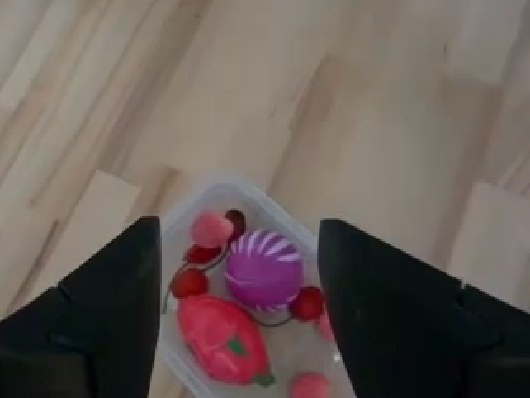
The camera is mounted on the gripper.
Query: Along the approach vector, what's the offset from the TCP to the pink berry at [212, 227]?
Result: 0.239m
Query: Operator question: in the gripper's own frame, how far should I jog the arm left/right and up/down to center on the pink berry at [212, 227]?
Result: 0.003m right and 0.120m down
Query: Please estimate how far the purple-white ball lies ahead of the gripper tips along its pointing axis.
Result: 0.209m
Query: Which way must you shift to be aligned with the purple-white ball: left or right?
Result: right
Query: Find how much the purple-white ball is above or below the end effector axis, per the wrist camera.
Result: 0.134m down
